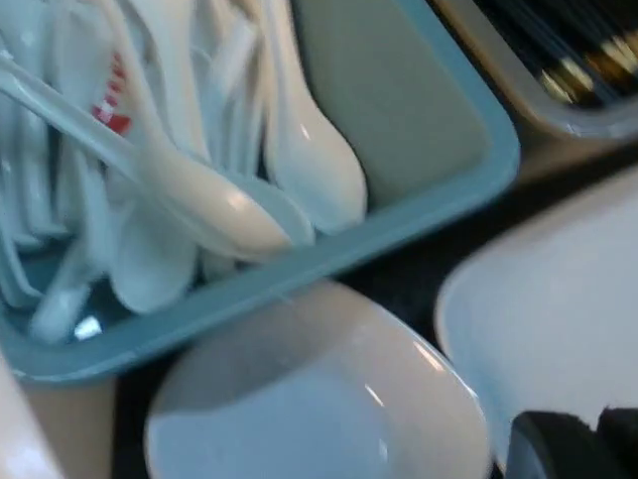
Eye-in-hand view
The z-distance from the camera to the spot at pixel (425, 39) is 39.2 centimeters.
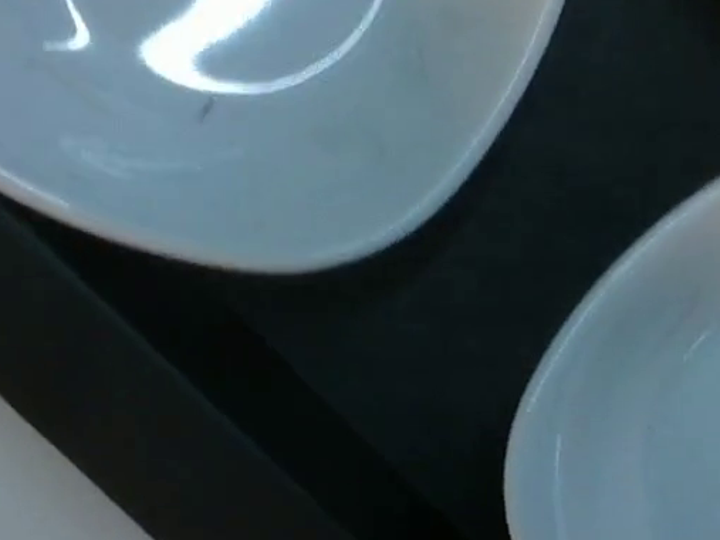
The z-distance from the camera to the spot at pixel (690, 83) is 25.8 centimeters.
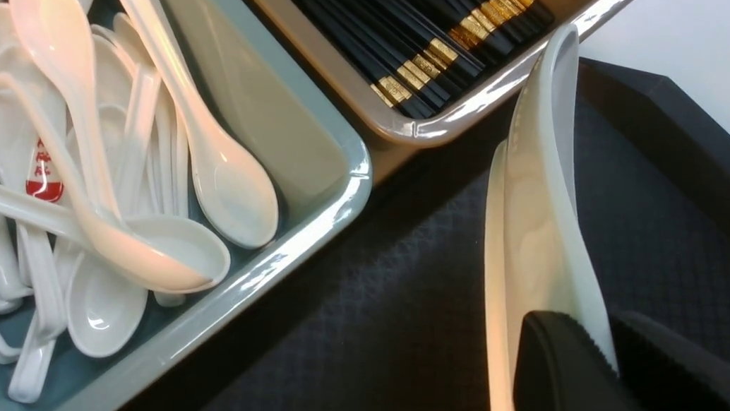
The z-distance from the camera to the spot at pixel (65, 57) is 34.2 centimeters.
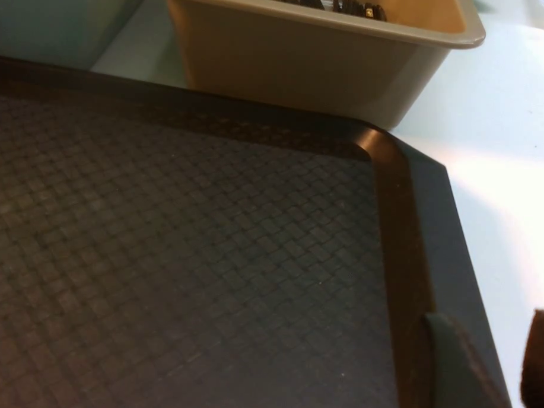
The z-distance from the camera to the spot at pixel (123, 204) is 30.1 centimeters.
